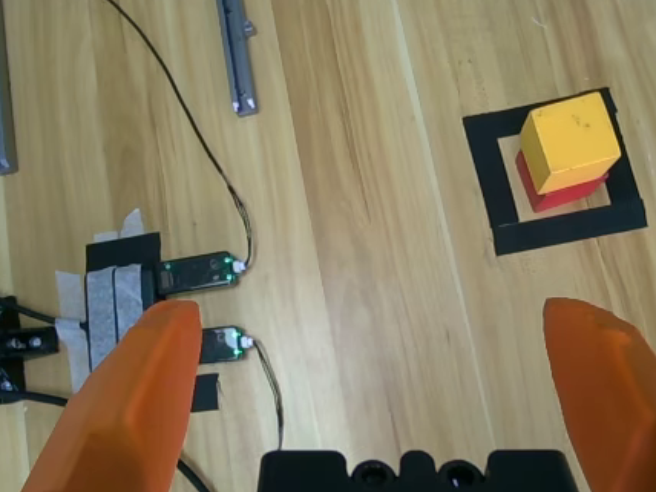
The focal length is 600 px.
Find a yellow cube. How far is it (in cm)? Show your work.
Location: (569, 143)
Edges: (556, 103), (582, 183)
Span in pixels = sqrt((582 - 556)^2 + (183 - 103)^2) = 84 px
True span ≈ 5.0 cm
Depth = focal length * true span / span in pixels = 600 * 5.0 / 84 = 35.7 cm
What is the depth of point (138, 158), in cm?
44.1
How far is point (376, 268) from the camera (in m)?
0.41
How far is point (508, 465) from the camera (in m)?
0.08
